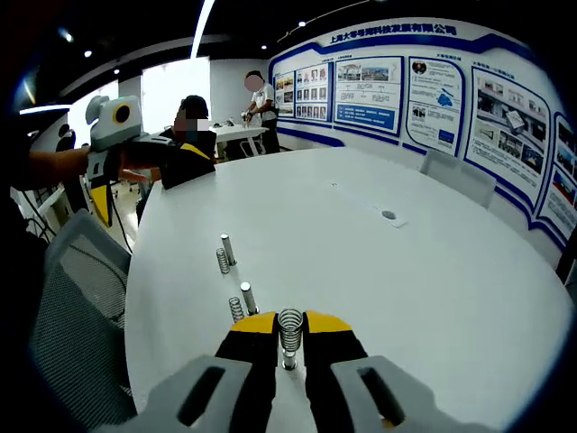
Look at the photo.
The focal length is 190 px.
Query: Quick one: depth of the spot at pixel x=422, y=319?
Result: 0.202 m
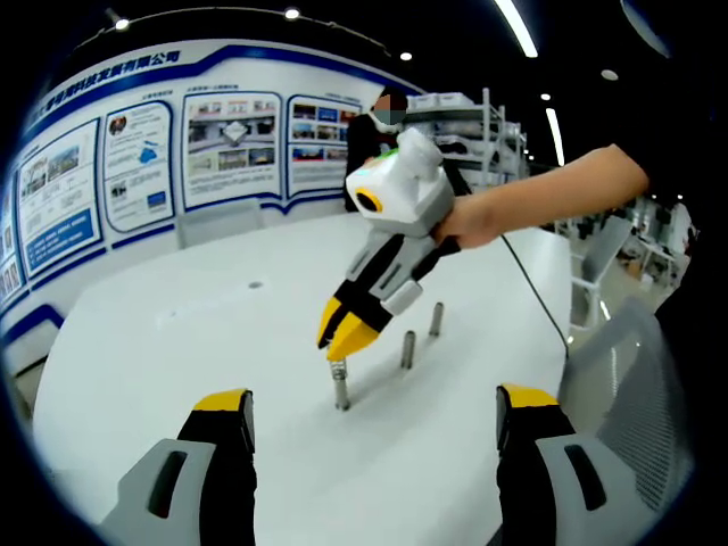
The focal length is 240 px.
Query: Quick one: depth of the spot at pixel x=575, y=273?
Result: 0.929 m
